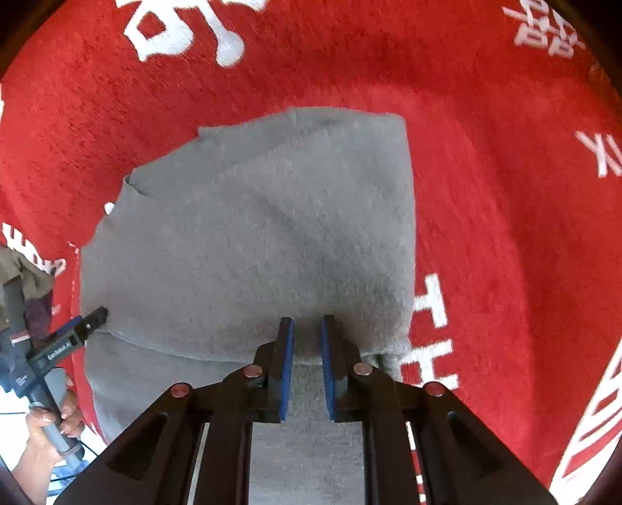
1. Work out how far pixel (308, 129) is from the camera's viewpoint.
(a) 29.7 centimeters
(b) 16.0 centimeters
b
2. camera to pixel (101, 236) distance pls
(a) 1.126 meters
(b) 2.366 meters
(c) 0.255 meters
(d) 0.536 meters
c
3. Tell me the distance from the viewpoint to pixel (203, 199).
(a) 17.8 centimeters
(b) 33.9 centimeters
a
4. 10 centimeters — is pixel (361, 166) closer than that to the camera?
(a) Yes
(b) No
b
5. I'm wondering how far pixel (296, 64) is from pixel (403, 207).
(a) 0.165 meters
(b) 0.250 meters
a
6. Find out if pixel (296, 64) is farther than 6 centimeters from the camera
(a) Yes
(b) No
a
